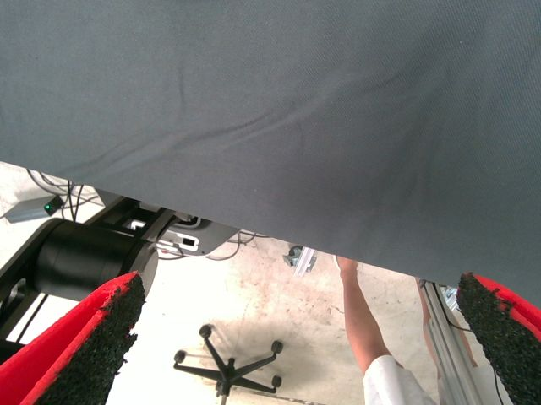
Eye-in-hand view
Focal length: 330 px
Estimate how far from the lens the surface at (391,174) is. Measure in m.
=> around 0.215 meters
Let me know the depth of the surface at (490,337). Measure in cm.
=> around 8.4 centimeters
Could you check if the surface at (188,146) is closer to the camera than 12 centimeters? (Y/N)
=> N
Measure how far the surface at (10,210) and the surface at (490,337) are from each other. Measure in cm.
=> around 173.3 centimeters
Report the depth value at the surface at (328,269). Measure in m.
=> around 1.580 meters
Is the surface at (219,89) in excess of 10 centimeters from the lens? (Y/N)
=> Y
